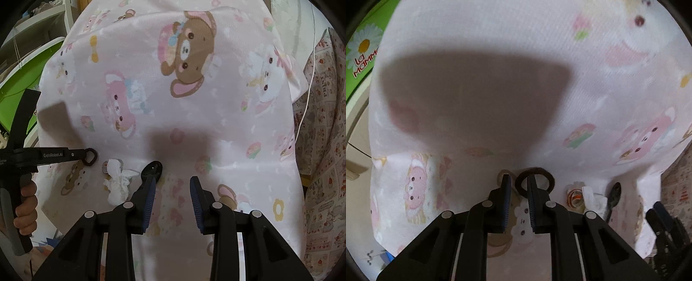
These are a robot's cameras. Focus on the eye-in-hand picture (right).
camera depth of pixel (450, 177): 121 mm
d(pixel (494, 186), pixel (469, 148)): 54 mm
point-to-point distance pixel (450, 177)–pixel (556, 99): 120 mm
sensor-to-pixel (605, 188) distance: 152 mm
